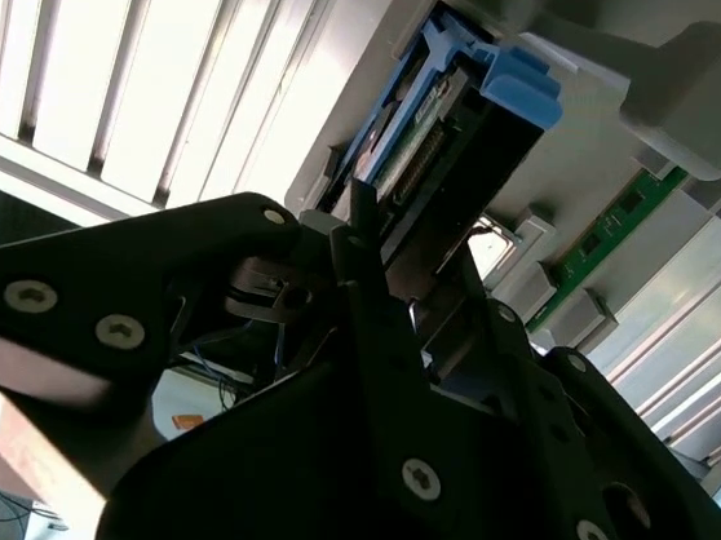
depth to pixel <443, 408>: 8.8 cm.
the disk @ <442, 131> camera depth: 12.9 cm.
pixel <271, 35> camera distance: 24.9 cm.
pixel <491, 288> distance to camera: 30.1 cm.
